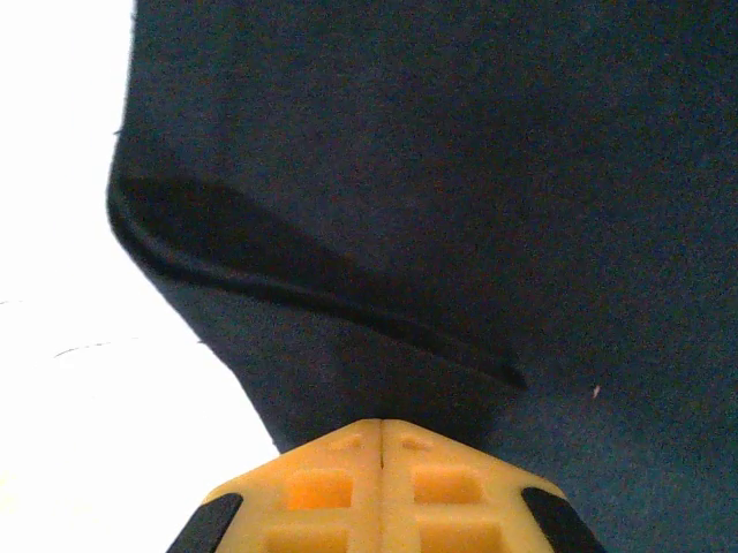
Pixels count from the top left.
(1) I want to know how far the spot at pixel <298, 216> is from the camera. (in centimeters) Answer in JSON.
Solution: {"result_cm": 9.2}
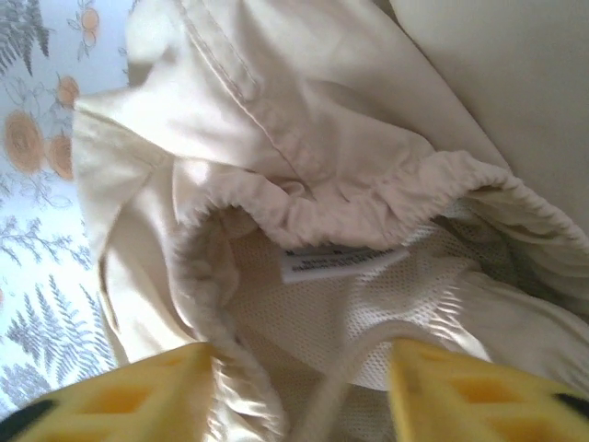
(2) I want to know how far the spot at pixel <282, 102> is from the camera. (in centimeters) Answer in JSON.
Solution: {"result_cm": 12.7}
